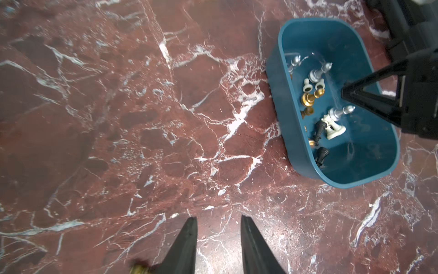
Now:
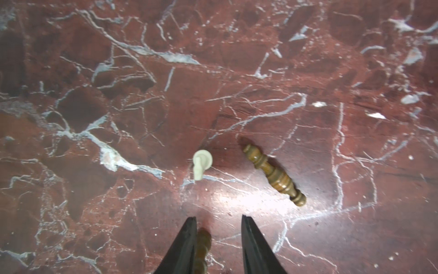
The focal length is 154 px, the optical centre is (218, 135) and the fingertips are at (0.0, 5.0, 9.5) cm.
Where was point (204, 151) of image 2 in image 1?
out of view
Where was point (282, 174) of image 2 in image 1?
out of view
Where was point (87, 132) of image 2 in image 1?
out of view
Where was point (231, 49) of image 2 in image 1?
[106, 204]
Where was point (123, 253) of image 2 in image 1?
out of view
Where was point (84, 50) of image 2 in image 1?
out of view
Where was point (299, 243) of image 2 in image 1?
out of view
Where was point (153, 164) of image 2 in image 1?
out of view
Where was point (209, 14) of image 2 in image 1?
[86, 189]
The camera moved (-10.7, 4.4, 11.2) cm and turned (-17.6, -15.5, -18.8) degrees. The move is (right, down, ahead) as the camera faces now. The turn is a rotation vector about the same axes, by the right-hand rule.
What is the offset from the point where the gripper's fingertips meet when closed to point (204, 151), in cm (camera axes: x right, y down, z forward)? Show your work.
In image 1: out of view, so can't triangulate
Depth by eye: about 14.4 cm
Right of the camera: about -1.3 cm
Down from the camera: about 1.3 cm
Offset = (right, down, depth) - fingertips = (-1.3, 1.3, 14.4) - (0.0, 5.0, 9.5) = (-1.3, -3.7, 4.9) cm
Between the fingers? no
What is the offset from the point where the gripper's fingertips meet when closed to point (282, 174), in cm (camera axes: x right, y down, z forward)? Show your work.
In image 1: out of view, so can't triangulate
Depth by eye: about 13.0 cm
Right of the camera: about 5.4 cm
Down from the camera: about 3.1 cm
Offset = (right, down, depth) - fingertips = (5.4, 3.1, 13.0) - (0.0, 5.0, 9.5) = (5.4, -1.9, 3.5) cm
Between the fingers? no
